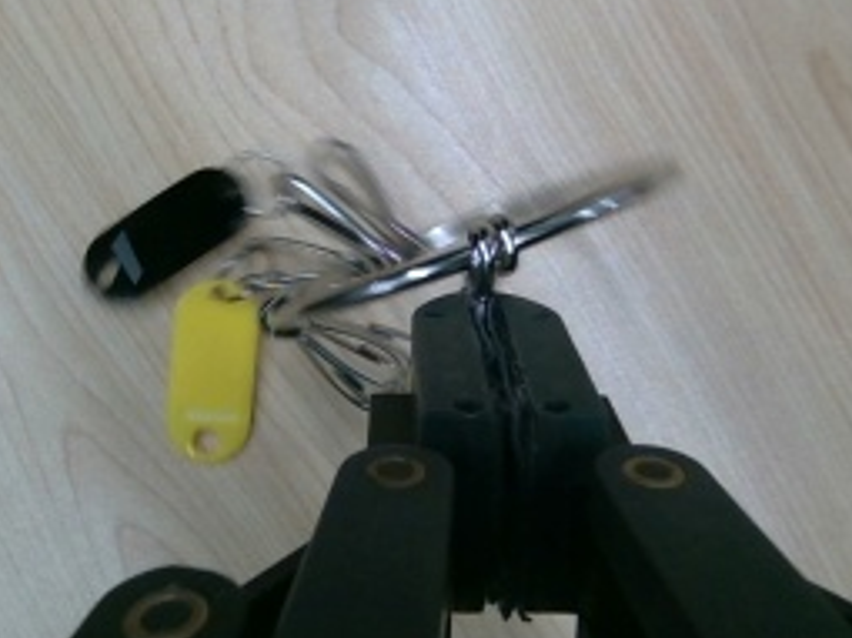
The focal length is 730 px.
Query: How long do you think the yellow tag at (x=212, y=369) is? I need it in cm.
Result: around 4.7cm
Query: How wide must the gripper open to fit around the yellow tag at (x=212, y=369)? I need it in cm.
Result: around 2.2cm
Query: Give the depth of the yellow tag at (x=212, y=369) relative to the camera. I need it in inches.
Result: around 7.3in
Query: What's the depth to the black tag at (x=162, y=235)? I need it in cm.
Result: around 18.8cm
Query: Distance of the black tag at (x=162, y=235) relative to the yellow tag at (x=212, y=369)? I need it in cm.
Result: around 3.7cm
